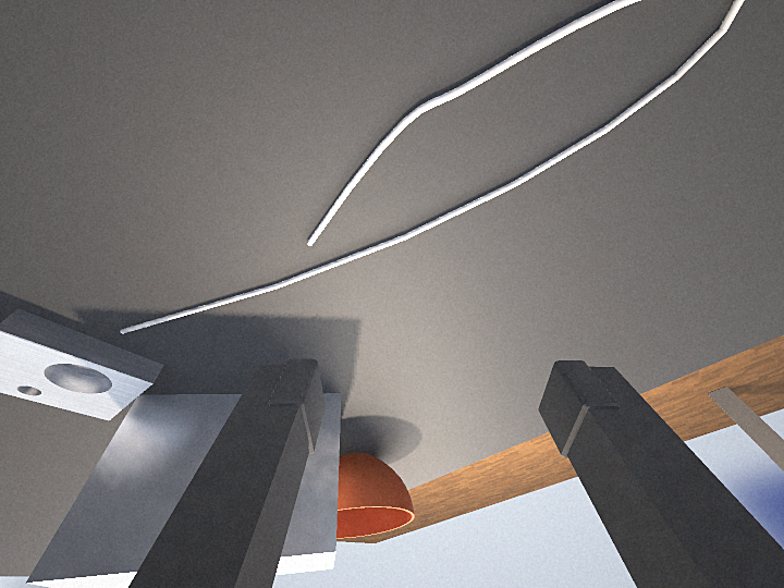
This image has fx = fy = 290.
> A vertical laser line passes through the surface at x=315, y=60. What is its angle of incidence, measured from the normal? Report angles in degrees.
0
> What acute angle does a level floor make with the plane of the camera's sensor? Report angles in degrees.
42
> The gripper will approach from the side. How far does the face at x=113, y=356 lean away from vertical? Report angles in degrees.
0
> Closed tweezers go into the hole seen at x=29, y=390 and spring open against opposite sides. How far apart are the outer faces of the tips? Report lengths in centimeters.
1.3
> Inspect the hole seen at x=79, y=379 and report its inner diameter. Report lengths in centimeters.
3.6
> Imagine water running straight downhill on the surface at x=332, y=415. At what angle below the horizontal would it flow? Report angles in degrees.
90
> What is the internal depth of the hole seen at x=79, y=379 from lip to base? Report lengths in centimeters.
1.3
